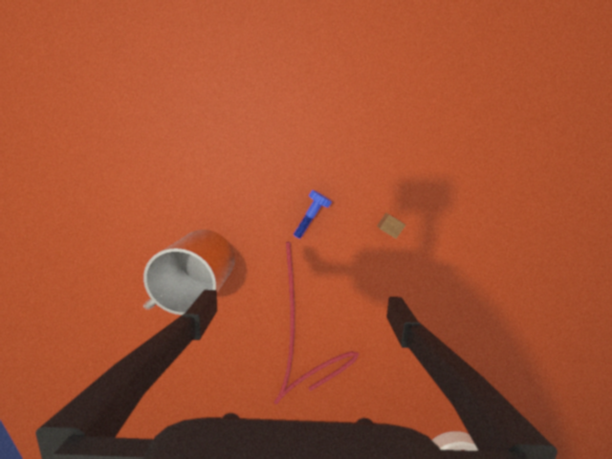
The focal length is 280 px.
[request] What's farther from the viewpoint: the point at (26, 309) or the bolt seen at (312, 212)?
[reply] the point at (26, 309)
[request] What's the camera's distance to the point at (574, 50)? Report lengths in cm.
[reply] 31.1 centimeters
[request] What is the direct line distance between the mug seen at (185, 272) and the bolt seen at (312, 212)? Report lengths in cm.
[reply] 19.6 centimeters
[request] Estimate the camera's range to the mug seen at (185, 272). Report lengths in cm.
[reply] 38.3 centimeters
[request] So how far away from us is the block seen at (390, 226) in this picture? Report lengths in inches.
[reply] 13.8 inches
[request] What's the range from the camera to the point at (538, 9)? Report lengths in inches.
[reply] 11.9 inches
